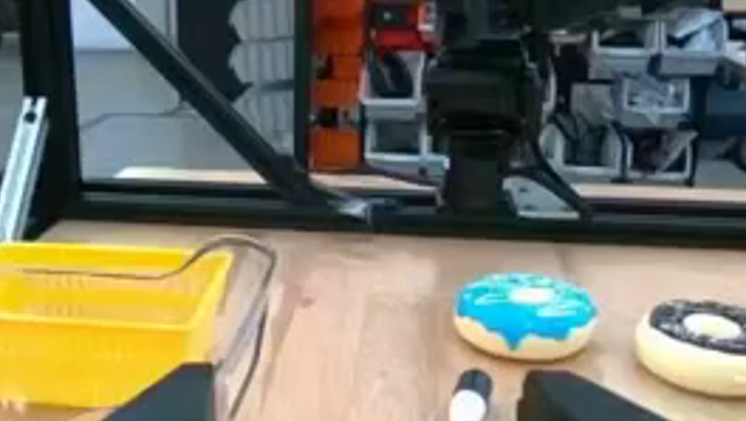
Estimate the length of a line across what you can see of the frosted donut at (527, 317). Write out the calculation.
Physical size ≈ 8.0 cm
Edges: (456, 317), (594, 317)
Size in pixels = 594 - 456 = 138 px
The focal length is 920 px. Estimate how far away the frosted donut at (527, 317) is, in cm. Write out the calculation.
Distance from the camera = focal length · physical size / size in pixels = 920 · 8.0 / 138 = 53.3 cm
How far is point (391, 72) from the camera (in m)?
2.490
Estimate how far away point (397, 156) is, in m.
2.338
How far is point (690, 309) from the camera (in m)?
0.542
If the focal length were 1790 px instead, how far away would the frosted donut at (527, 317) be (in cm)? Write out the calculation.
Distance from the camera = focal length · physical size / size in pixels = 1790 · 8.0 / 138 = 103.8 cm
